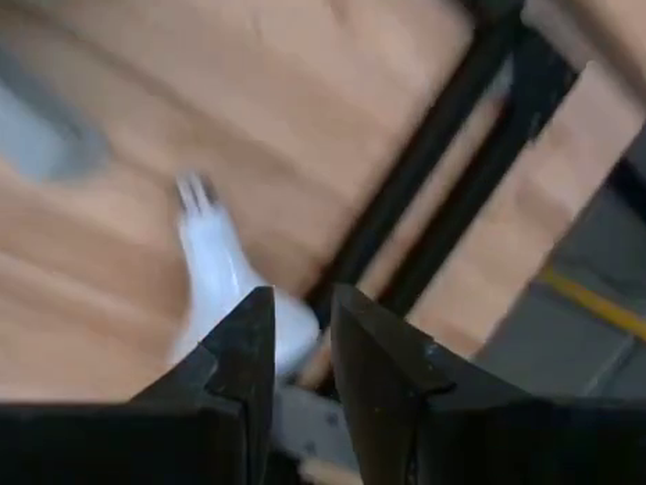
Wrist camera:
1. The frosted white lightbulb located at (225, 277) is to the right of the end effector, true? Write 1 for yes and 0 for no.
0
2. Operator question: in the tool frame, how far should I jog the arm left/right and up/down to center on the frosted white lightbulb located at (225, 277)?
Left: 0.034 m / down: 0.066 m.
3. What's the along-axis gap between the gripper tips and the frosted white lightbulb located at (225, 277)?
0.151 m.
